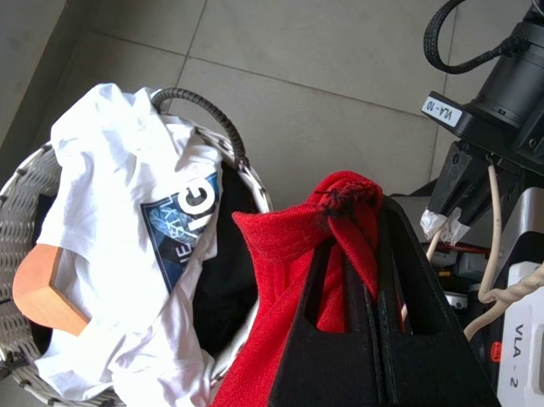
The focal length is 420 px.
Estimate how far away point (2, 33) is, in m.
0.728
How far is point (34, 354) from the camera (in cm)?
51.7
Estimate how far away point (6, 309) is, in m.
0.509
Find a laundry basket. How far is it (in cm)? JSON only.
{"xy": [8, 237], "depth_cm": 52.9}
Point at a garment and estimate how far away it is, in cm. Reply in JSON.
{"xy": [132, 218], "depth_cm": 51.7}
